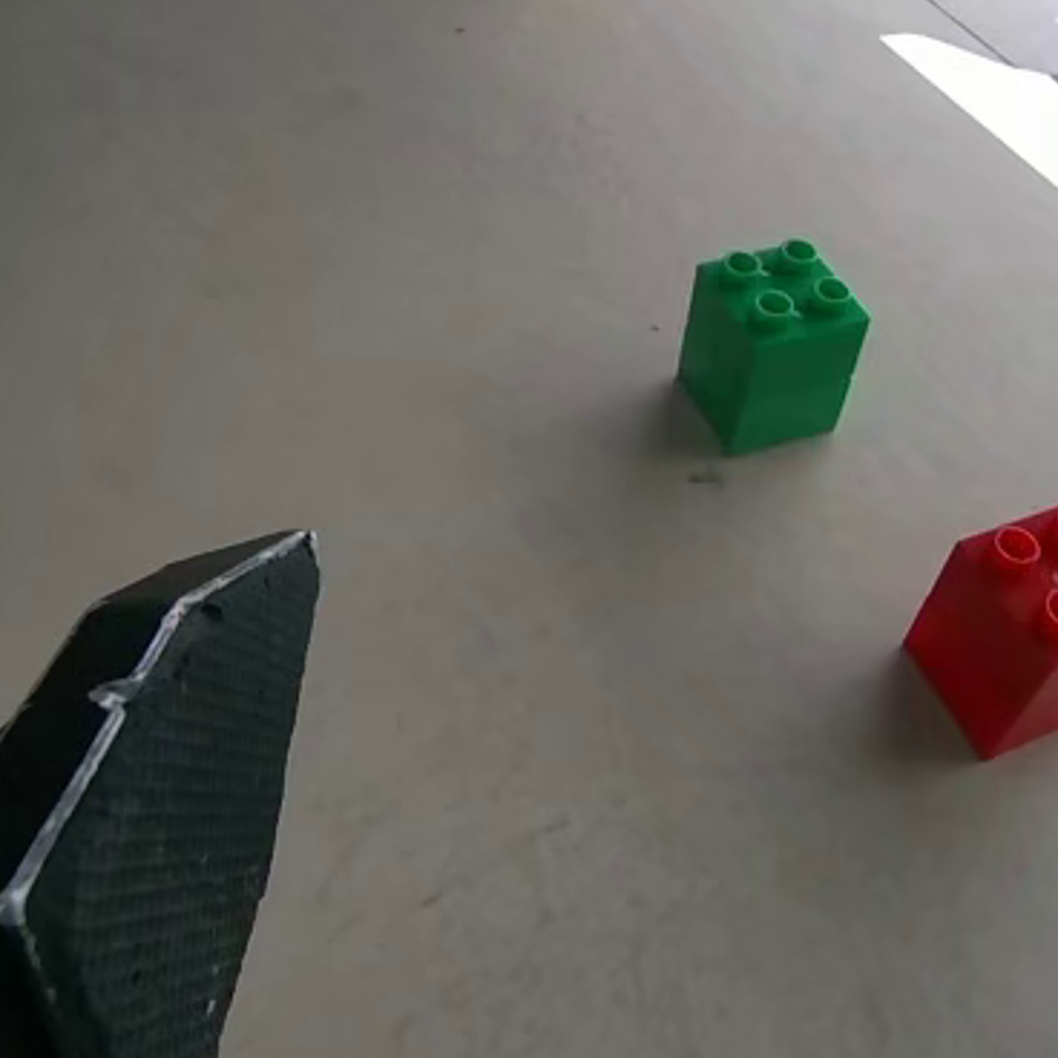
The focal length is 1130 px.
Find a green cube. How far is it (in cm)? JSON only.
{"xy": [777, 329], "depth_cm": 25.1}
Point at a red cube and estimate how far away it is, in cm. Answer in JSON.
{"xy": [1001, 639], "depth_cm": 20.9}
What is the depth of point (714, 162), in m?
0.356
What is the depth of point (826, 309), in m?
0.255
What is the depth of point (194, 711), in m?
0.075
